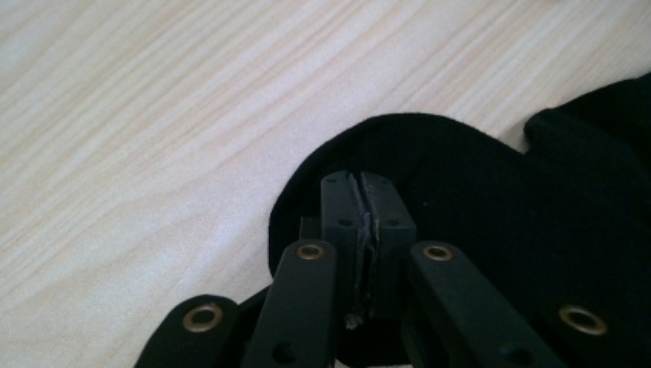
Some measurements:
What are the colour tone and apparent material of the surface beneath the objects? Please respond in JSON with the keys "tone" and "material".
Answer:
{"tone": "light", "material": "wood or wood-grain finish"}
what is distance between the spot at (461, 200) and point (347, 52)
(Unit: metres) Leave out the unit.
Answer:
0.078
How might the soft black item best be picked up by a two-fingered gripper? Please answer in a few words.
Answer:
Pinch a fold and lift gently.
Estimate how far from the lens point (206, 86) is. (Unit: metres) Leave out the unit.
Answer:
0.138
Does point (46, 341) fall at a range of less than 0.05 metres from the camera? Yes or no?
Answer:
no
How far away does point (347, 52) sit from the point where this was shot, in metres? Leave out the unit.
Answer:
0.139
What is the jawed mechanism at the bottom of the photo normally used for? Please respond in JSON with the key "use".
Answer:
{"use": "gripping and holding objects"}
